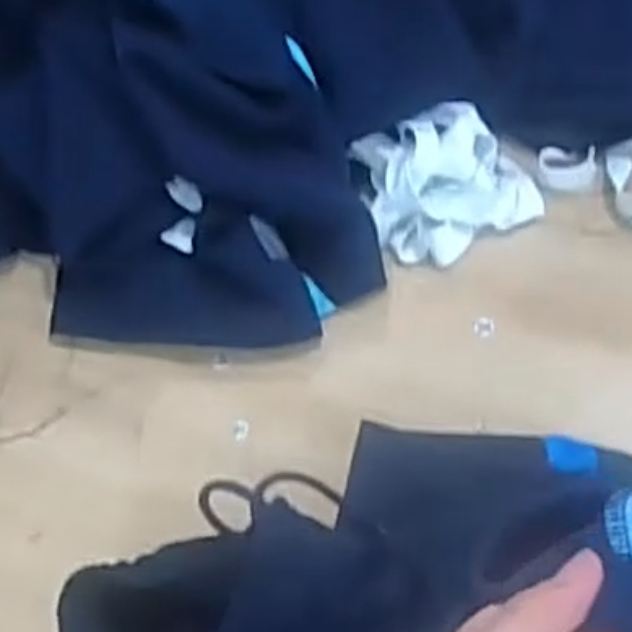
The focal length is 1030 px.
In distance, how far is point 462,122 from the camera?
2.005 ft

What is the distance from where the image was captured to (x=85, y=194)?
1.962ft

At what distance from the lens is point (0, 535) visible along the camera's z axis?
0.566m

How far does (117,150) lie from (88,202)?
1.33 inches

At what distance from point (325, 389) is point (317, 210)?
10.1cm

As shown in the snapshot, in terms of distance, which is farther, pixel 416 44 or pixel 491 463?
pixel 416 44

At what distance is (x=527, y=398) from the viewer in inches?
21.80

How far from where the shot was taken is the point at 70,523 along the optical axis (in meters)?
0.567

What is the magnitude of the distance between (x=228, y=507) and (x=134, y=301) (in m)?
0.160

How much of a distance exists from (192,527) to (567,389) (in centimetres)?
21.0

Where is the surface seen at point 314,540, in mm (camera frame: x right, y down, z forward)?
(0, 100, 472)

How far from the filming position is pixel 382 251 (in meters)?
0.610

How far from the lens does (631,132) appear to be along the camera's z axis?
0.612 m

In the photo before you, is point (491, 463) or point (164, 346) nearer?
point (491, 463)

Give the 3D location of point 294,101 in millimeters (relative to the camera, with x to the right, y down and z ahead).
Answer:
(-12, -124, 596)

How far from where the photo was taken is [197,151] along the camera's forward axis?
1.939 ft

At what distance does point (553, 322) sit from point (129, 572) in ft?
0.848

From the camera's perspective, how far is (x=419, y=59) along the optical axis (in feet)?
1.980

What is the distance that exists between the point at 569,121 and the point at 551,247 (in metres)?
0.081

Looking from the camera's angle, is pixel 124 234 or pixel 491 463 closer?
pixel 491 463

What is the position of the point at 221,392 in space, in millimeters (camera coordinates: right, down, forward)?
(-51, 42, 592)
